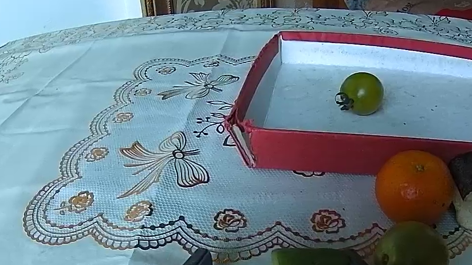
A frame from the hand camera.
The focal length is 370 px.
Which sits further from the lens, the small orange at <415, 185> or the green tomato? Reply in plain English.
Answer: The green tomato is farther.
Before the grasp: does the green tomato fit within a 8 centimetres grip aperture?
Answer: Yes.
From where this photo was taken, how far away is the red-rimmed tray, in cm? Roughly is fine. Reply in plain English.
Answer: It's about 30 centimetres away.
